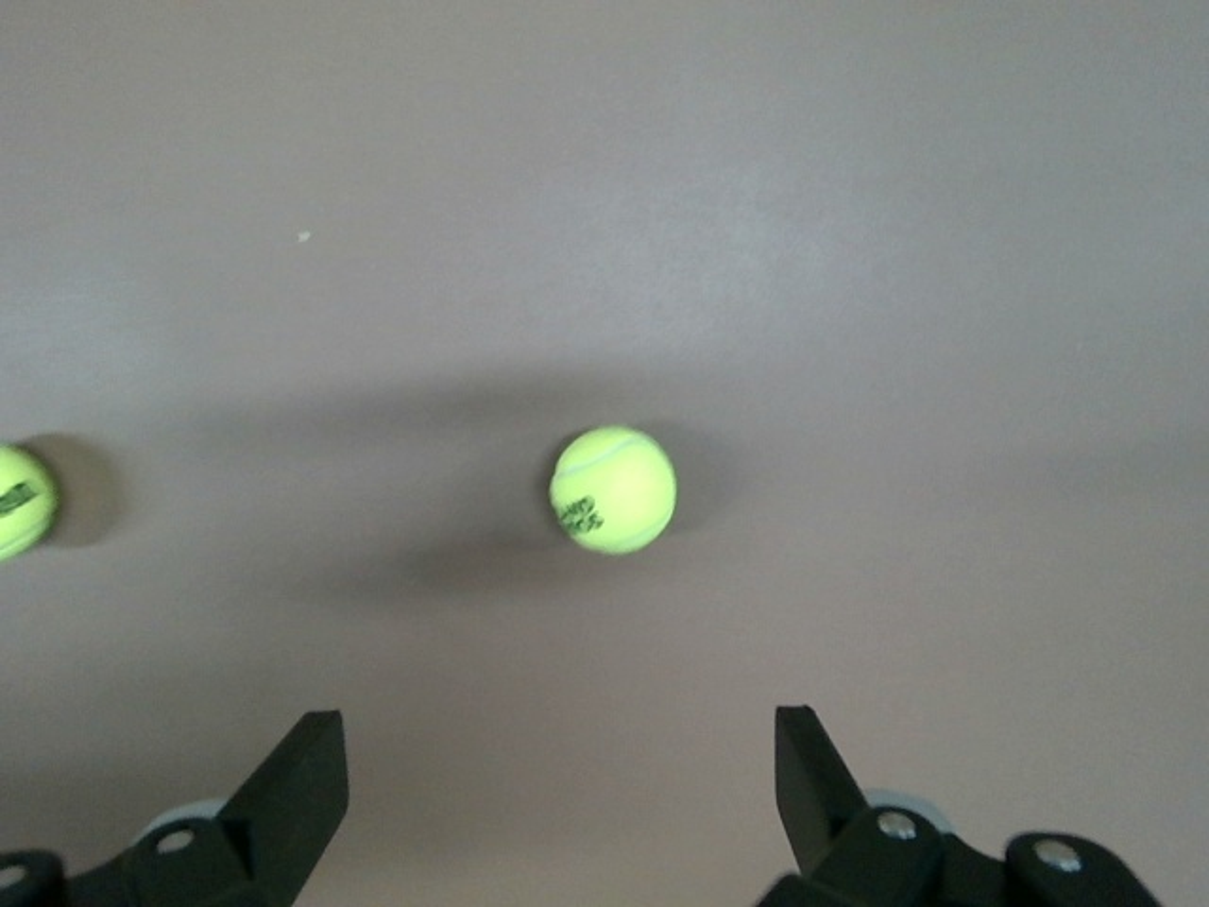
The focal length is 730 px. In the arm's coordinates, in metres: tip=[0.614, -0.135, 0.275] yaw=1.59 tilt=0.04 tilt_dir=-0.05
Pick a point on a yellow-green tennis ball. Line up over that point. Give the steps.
Yellow-green tennis ball: pixel (27, 486)
Where the gripper would land: (585, 508)
Offset right in the image ≈ -0.306 m
Offset up in the image ≈ 0.012 m
Image right, in the arm's axes = (cos(yaw), sin(yaw)) = (cos(1.59), sin(1.59)) = (-0.019, 1.000)
Image up, in the arm's axes = (-sin(yaw), cos(yaw)) = (-1.000, -0.019)
Move = offset right · image right + offset up · image up = -0.306 · (-0.019, 1.000) + 0.012 · (-1.000, -0.019) = (-0.006, -0.306) m
Target = tip + move = (0.614, -0.135) + (-0.006, -0.306) = (0.608, -0.441) m
Distance to move = √((-0.006)² + (-0.306)²) = 0.306 m
Lined up to begin with (within 0.02 m)? 0.306 ≥ 0.02, so no
